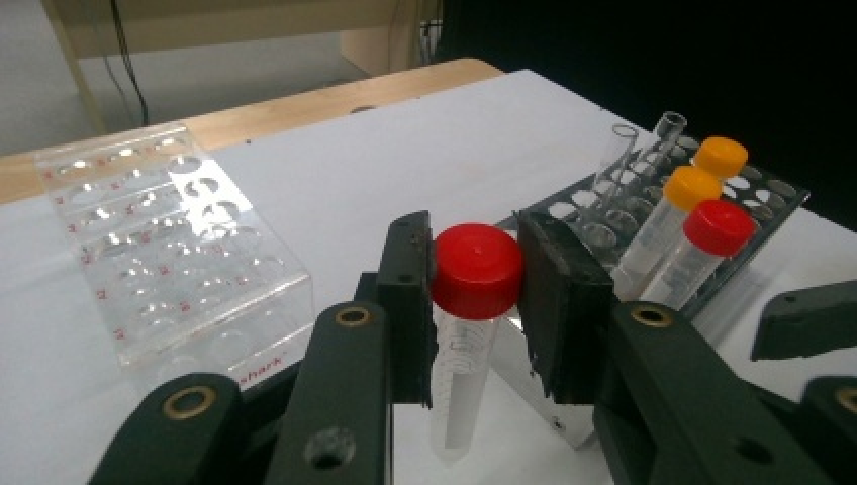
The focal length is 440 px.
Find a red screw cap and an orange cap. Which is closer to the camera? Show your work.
Red screw cap: at (478, 251), depth ≈ 9.2 cm
Orange cap: at (692, 186), depth ≈ 18.4 cm
Comparison: 9.2 < 18.4
Answer: red screw cap
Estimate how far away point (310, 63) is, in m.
2.18
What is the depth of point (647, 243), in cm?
21.0
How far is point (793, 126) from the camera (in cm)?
74.8
